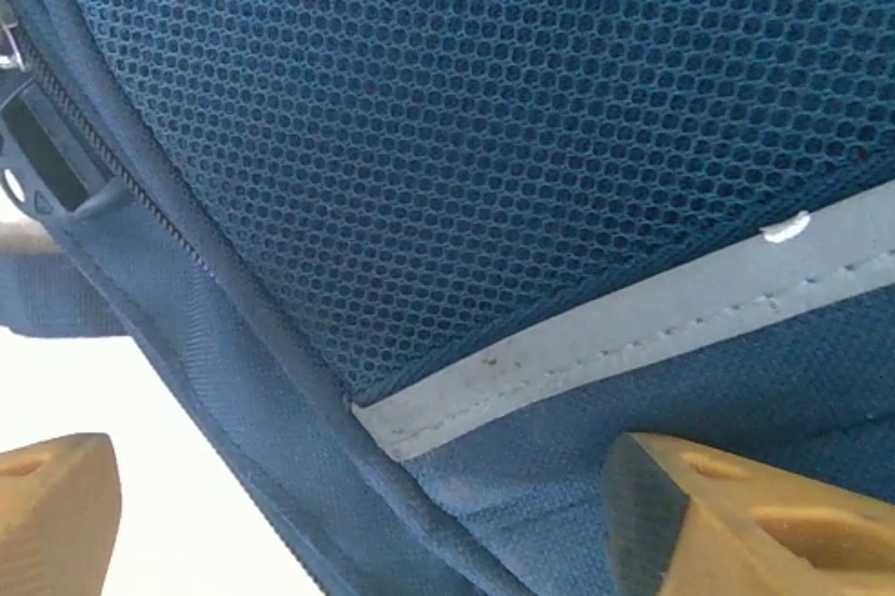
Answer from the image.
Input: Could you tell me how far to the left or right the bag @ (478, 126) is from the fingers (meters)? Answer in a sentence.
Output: Seen from the wrist camera, the bag @ (478, 126) is offset from the fingertips by 0.014 m right.
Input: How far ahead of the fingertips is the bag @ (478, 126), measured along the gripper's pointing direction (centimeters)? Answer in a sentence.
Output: To be level with the bag @ (478, 126), the gripper must still advance 1.5 cm.
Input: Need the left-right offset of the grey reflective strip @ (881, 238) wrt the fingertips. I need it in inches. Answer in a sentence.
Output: Centering the tool tip on the grey reflective strip @ (881, 238) calls for a sideways translation of 2.1 in right.
